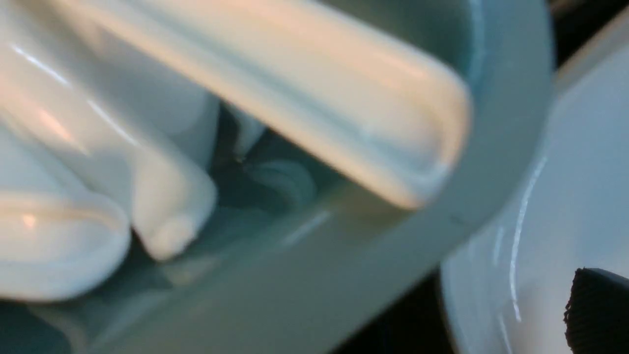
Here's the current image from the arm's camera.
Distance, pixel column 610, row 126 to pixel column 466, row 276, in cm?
7.5
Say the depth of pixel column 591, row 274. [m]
0.107
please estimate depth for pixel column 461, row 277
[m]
0.125
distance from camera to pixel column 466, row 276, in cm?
12.7
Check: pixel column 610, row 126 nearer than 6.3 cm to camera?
no
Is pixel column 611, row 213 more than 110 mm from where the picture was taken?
yes
